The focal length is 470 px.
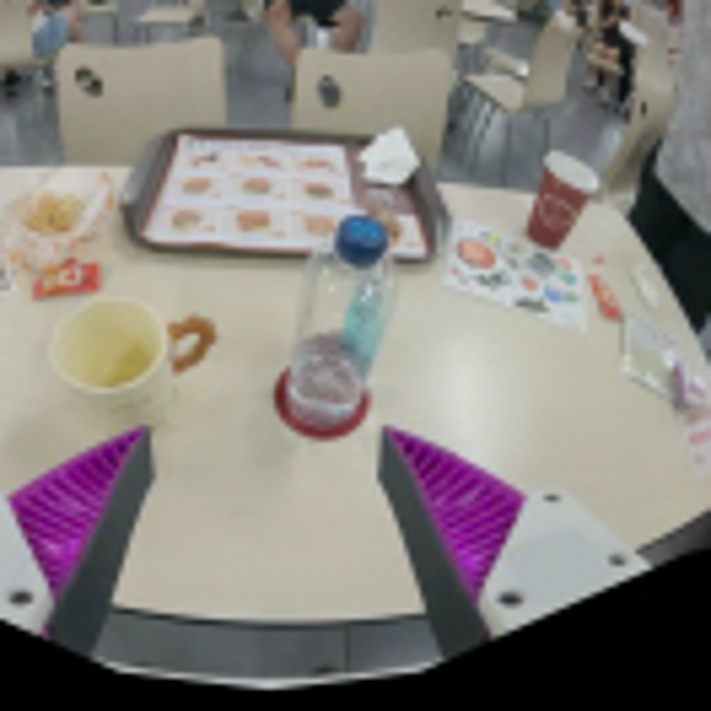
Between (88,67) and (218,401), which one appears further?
(88,67)

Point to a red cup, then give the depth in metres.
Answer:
(562,201), 0.589 metres

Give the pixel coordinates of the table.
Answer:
[261, 525]

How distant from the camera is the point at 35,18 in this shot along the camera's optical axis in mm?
1344

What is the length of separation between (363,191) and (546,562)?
0.630m

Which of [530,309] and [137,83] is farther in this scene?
[137,83]

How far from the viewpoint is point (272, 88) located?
2.420 meters

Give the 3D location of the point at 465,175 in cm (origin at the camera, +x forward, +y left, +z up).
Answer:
(221.2, -58.4, 87.6)

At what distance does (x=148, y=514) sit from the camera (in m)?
0.350

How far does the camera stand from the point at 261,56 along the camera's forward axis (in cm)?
274.2

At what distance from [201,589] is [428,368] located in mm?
307

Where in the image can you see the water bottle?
(347, 309)

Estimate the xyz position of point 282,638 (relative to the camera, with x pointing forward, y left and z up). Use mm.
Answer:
(931, 129, -667)

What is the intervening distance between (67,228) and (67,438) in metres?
0.269

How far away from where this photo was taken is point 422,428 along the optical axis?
45.2 cm

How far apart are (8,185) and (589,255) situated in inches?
36.29

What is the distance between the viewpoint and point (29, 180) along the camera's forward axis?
1.821 feet

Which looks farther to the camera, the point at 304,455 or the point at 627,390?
the point at 627,390

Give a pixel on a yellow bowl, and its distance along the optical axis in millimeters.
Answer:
(110,358), 377 millimeters

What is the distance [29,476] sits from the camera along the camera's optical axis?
13.09 inches

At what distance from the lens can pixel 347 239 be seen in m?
0.266
